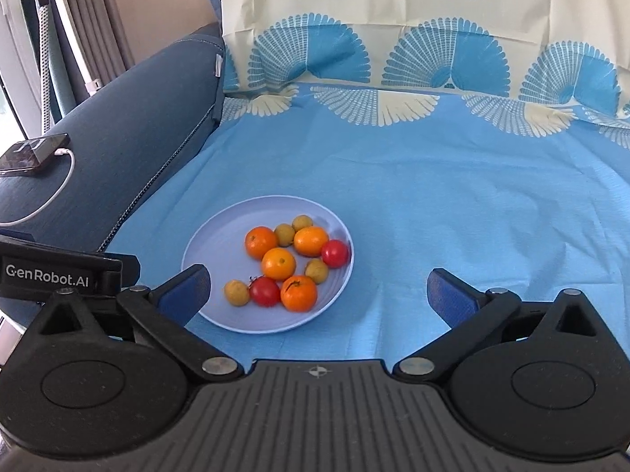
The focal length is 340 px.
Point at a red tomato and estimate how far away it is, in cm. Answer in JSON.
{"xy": [334, 253], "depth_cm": 35.4}
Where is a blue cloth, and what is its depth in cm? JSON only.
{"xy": [535, 216], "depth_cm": 38.4}
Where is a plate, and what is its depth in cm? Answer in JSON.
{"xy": [214, 246], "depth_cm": 39.6}
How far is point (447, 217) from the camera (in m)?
0.408
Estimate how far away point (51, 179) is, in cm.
31.4
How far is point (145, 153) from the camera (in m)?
0.463
